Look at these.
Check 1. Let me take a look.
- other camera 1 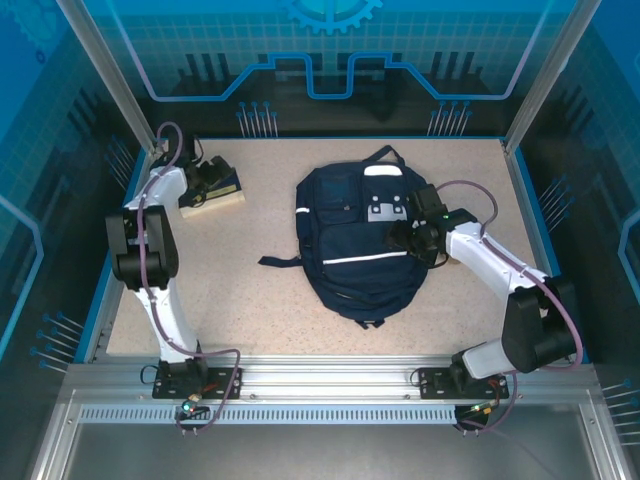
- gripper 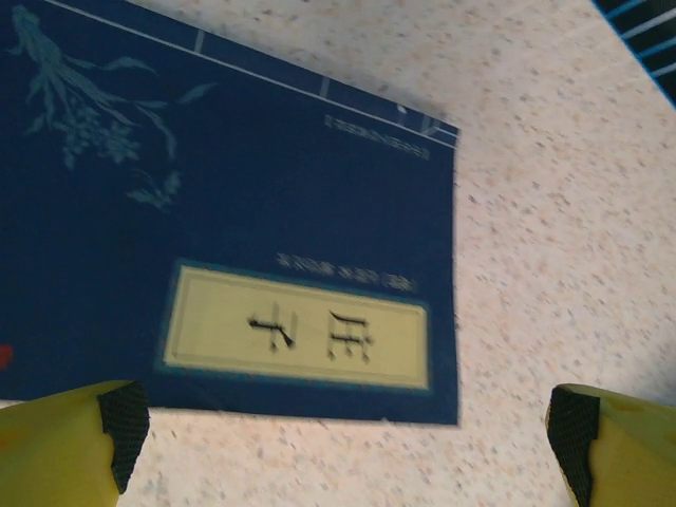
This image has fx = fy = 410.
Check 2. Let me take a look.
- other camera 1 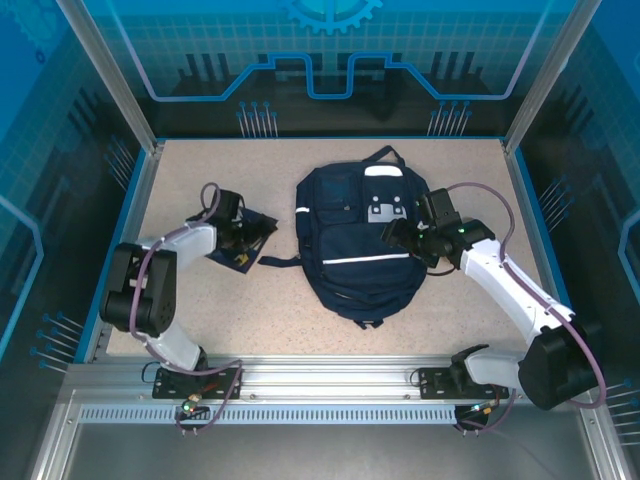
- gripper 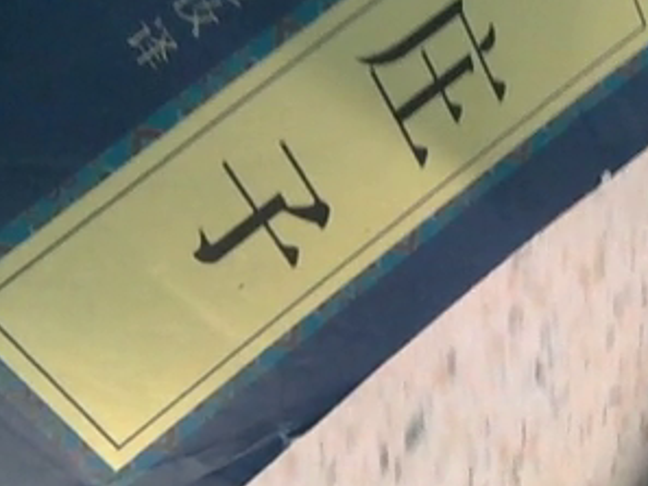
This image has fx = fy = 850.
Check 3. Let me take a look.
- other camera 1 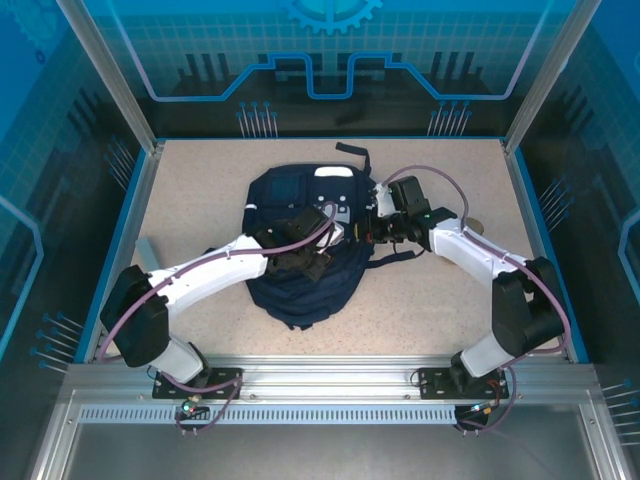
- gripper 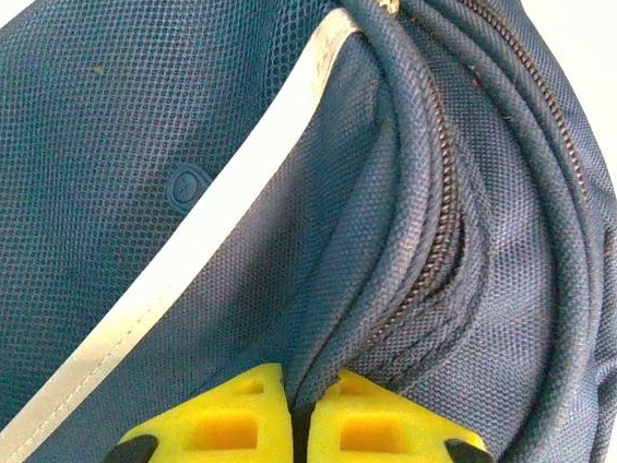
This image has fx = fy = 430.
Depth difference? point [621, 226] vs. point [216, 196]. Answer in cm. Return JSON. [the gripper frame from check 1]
{"value_cm": 11.0}
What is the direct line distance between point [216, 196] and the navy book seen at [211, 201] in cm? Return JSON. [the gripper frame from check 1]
{"value_cm": 0.2}
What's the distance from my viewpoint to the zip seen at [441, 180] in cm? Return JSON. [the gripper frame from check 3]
{"value_cm": 8.2}
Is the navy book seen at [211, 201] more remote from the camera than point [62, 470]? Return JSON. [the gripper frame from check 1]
{"value": true}
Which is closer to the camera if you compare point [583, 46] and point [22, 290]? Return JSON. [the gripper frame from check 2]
{"value": "point [22, 290]"}
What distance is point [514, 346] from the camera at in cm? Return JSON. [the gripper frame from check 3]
{"value_cm": 9.5}
